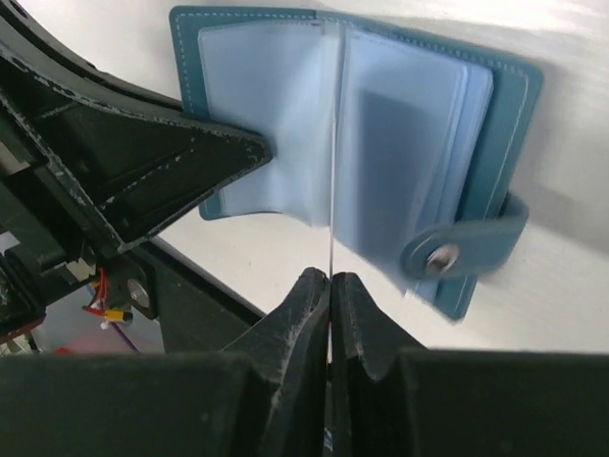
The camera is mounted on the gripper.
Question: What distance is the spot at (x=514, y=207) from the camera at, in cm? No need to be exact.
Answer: Its depth is about 16 cm.

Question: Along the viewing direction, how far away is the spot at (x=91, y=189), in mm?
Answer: The depth is 180 mm.

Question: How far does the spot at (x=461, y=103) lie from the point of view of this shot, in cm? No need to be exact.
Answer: Somewhere near 15 cm.

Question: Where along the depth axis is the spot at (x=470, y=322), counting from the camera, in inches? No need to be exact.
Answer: I'd say 8 in.

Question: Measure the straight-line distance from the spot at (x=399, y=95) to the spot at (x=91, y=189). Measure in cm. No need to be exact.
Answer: It comes to 13 cm.

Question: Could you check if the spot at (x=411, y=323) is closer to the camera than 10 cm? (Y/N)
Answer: N

